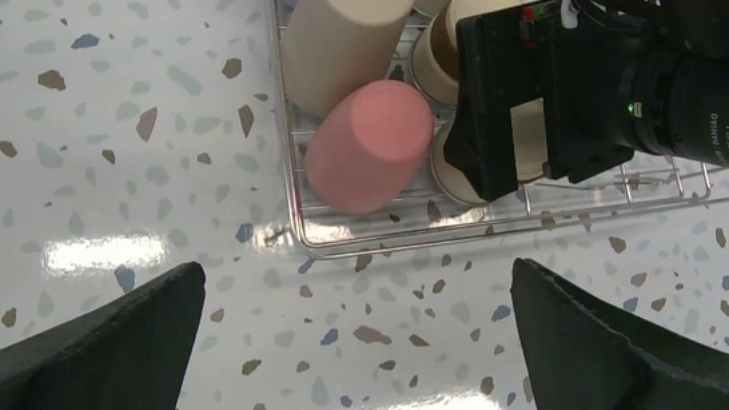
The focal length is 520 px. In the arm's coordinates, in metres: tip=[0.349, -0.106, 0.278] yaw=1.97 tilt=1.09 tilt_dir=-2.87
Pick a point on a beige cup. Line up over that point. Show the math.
Beige cup: at (354, 7)
Spot straight below the gripper: (283, 292)
Offset right in the picture ≈ 0.020 m
Offset up in the picture ≈ 0.152 m
Picture right, in the arm's axes = (cos(yaw), sin(yaw)) = (cos(1.97), sin(1.97)) = (-0.389, 0.921)
Picture up, in the arm's axes = (-sin(yaw), cos(yaw)) = (-0.921, -0.389)
Move = offset right × picture right + offset up × picture up = 0.020 × (-0.389, 0.921) + 0.152 × (-0.921, -0.389) = (-0.148, -0.041) m
Goal = tip + move = (0.349, -0.106) + (-0.148, -0.041) = (0.201, -0.147) m
Distance to move = √((-0.148)² + (-0.041)²) = 0.154 m
Already lined up (within 0.02 m)? 0.154 ≥ 0.02, so no
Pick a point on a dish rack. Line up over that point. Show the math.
Dish rack: at (422, 218)
Spot straight below the gripper: (283, 292)
Offset right in the picture ≈ 0.113 m
Offset up in the picture ≈ 0.063 m
Picture right, in the arm's axes = (cos(yaw), sin(yaw)) = (cos(1.97), sin(1.97)) = (-0.389, 0.921)
Picture up, in the arm's axes = (-sin(yaw), cos(yaw)) = (-0.921, -0.389)
Move = offset right × picture right + offset up × picture up = 0.113 × (-0.389, 0.921) + 0.063 × (-0.921, -0.389) = (-0.102, 0.080) m
Goal = tip + move = (0.349, -0.106) + (-0.102, 0.080) = (0.247, -0.026) m
Distance to move = √((-0.102)² + 0.080²) = 0.130 m
Already lined up (within 0.02 m)? 0.130 ≥ 0.02, so no
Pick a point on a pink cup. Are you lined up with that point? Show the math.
Pink cup: at (369, 147)
Spot straight below the gripper: (283, 292)
Offset right in the picture ≈ 0.034 m
Offset up in the picture ≈ 0.079 m
Picture right, in the arm's axes = (cos(yaw), sin(yaw)) = (cos(1.97), sin(1.97)) = (-0.389, 0.921)
Picture up, in the arm's axes = (-sin(yaw), cos(yaw)) = (-0.921, -0.389)
Move = offset right × picture right + offset up × picture up = 0.034 × (-0.389, 0.921) + 0.079 × (-0.921, -0.389) = (-0.086, 0.001) m
Goal = tip + move = (0.349, -0.106) + (-0.086, 0.001) = (0.263, -0.105) m
Distance to move = √((-0.086)² + 0.001²) = 0.086 m
Lined up (within 0.02 m)? 0.086 ≥ 0.02, so no
